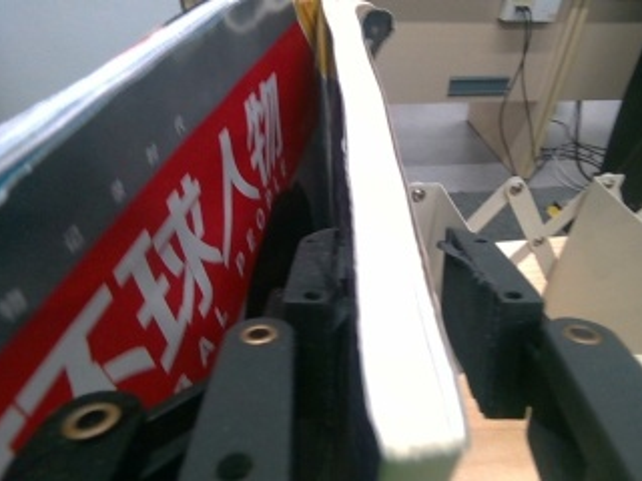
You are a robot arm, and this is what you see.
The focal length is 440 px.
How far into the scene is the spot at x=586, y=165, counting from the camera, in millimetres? 1694 mm.
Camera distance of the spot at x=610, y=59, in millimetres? 1401 mm.
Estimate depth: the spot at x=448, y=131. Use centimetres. 199.4 cm.
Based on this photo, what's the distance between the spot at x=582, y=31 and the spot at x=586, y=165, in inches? 22.3 in.
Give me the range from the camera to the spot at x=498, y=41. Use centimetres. 134.3 cm.
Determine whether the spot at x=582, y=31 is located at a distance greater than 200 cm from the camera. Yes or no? No.
